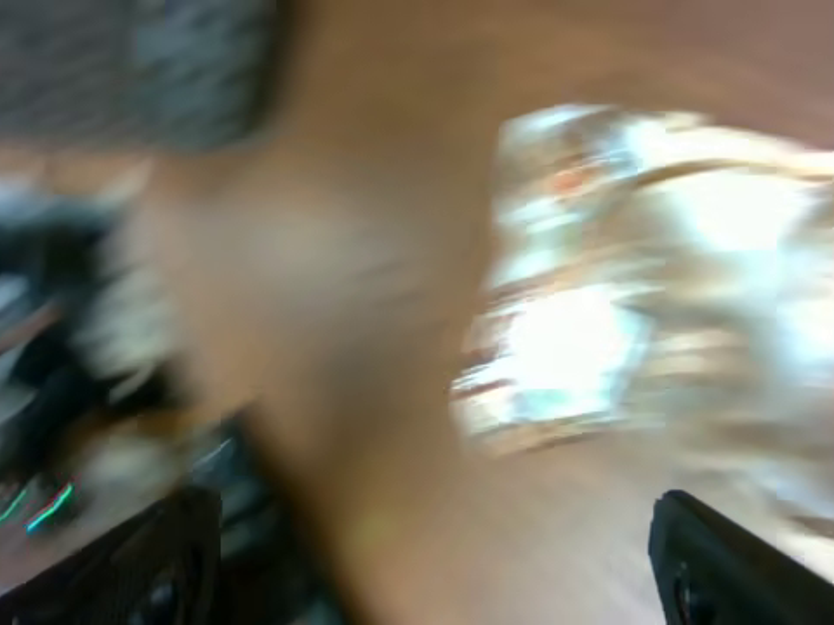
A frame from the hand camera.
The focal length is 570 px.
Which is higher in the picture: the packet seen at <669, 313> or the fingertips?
The packet seen at <669, 313> is higher in the picture.
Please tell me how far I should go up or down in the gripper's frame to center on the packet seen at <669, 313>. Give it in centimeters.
Move the gripper 2.4 centimeters down.
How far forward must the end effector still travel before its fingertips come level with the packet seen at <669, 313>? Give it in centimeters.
Still 13.4 centimeters.
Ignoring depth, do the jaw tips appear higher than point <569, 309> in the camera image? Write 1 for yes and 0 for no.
0.
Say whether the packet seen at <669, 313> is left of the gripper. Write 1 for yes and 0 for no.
0
